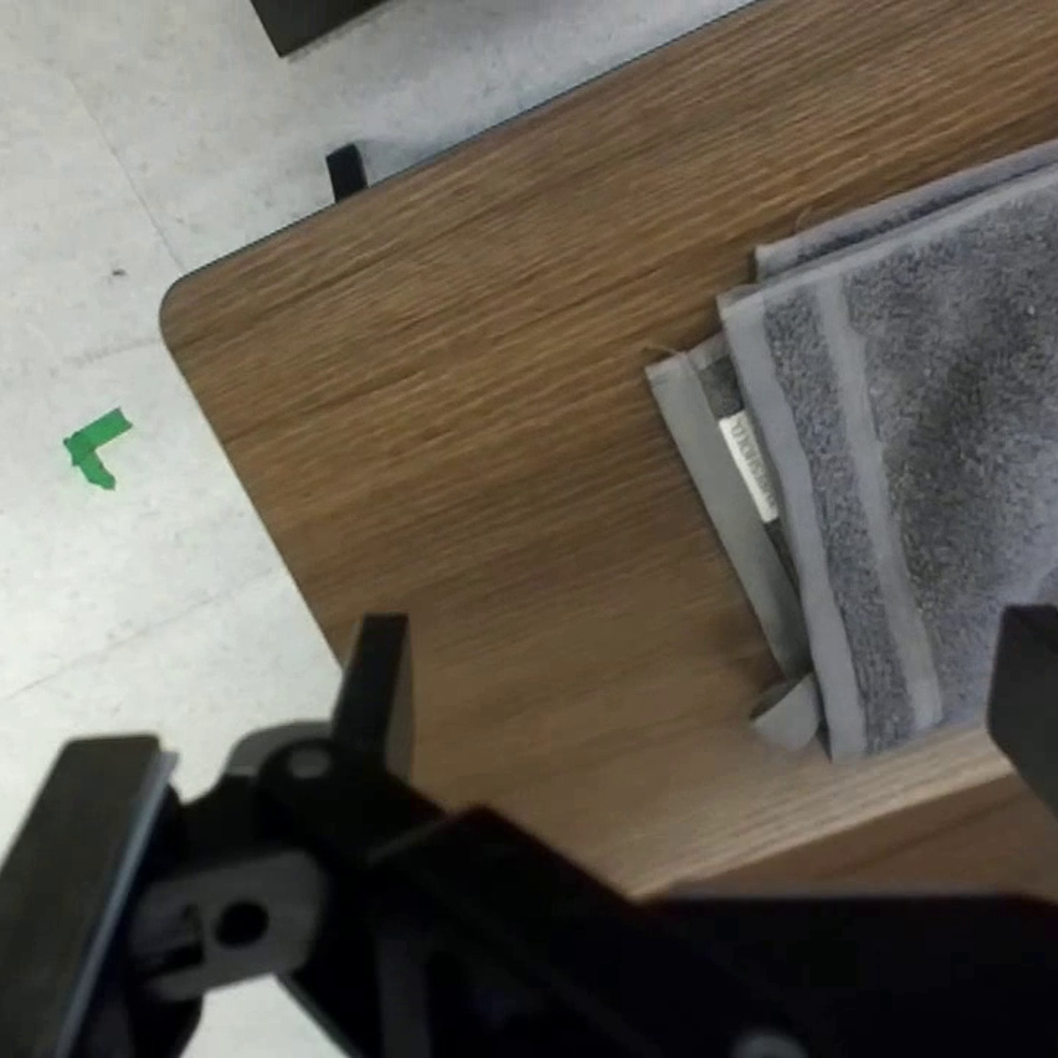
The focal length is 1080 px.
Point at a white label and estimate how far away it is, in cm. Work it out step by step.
Pixel: (739, 431)
Opposite edges: (732, 416), (775, 520)
Apparent span = √((775 - 732)² + (520 - 416)²) = 113 px
Real span ≈ 3.9 cm
Depth = focal length × real span / apparent span = 1080 × 3.9 / 113 = 37.3 cm
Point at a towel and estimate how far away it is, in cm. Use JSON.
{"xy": [1014, 369], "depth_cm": 35.2}
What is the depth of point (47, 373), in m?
1.087
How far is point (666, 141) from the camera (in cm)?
34.5
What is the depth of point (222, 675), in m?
1.195
